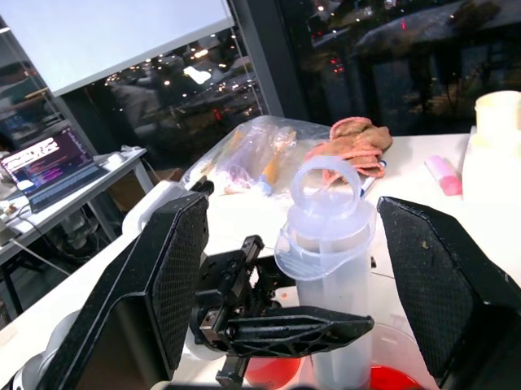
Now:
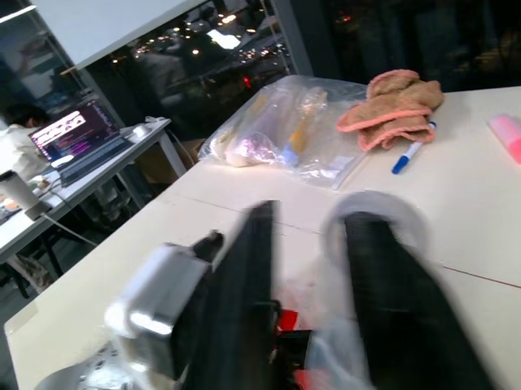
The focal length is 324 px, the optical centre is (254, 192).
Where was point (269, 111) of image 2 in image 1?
[246, 147]
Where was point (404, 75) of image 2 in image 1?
[360, 122]
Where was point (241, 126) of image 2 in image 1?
[219, 159]
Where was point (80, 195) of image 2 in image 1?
[51, 221]
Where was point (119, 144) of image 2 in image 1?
[93, 171]
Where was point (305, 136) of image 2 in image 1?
[277, 169]
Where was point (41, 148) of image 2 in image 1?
[10, 173]
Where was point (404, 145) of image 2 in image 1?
[361, 179]
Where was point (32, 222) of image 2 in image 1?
[1, 247]
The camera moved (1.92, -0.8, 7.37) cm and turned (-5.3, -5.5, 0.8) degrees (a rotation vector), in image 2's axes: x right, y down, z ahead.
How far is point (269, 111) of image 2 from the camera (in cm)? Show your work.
Same point in image 1: (246, 147)
Lens distortion: small
Without the rotation = (246, 147) rotated by (5.3, 5.5, -0.8) degrees = (276, 116)
Parallax in x = 276 - 269 = 7 px, too small to triangulate
Depth ≈ 74.8 cm
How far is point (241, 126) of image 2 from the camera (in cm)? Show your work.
Same point in image 1: (219, 159)
Lens distortion: small
Without the rotation = (219, 159) rotated by (5.3, 5.5, -0.8) degrees = (249, 129)
Parallax in x = 249 - 241 = 8 px, too small to triangulate
Depth ≈ 73.3 cm
